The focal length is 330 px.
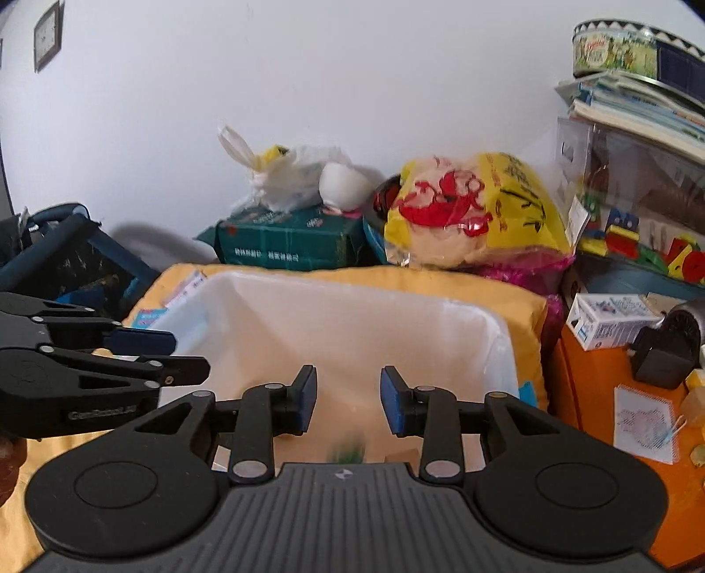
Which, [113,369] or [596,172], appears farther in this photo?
[596,172]

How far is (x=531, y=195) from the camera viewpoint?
380 millimetres

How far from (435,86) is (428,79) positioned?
0.64 inches

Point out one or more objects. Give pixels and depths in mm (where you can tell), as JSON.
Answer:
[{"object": "white plastic bin", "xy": [498, 335], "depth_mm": 215}, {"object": "tan block", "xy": [403, 456]}, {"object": "white carton", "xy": [608, 324], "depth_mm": 234}]

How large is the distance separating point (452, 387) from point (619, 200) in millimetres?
317

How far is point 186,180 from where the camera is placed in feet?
2.40

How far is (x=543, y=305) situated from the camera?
0.977 ft

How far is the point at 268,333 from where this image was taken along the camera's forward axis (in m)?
0.32

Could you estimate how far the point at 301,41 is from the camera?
48.7cm

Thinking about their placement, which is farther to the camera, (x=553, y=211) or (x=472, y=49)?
(x=472, y=49)

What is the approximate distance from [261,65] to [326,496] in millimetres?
721

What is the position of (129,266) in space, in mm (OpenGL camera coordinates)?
(-533, 73, -667)

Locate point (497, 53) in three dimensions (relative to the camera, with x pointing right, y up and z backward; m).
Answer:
(0.252, 0.414, -0.403)

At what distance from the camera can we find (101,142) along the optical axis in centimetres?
71.9

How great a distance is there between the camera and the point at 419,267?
16.53 inches

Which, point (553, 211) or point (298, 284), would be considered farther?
point (553, 211)

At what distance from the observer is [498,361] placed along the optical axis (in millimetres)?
199

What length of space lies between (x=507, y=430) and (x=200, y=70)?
82.1 cm
